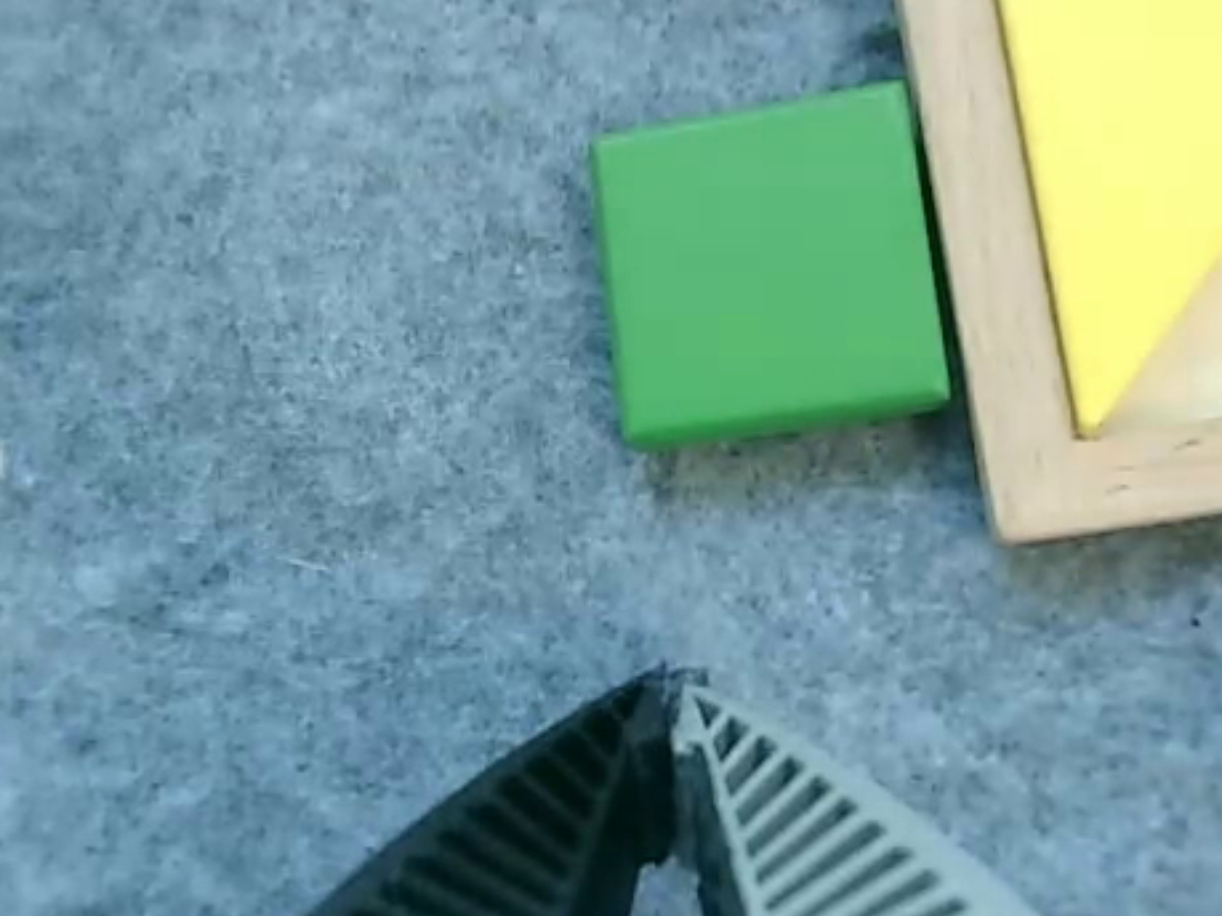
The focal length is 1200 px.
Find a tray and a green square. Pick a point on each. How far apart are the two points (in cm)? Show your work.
Tray: pixel (1015, 432), depth ≈ 12.0 cm
Green square: pixel (776, 262), depth ≈ 12.3 cm
Offset in the image plane ≈ 3.0 cm
Depth offset = 12.3 − 12.0 = 0.3 cm
Straight-line distance = √(offset in the image plane² + depth offset²) = √(3.0² + 0.3²) = 3.0 cm
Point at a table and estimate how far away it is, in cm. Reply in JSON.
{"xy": [187, 422], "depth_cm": 14.0}
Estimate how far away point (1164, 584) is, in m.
0.125
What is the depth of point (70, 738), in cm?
13.9
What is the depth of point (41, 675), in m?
0.140
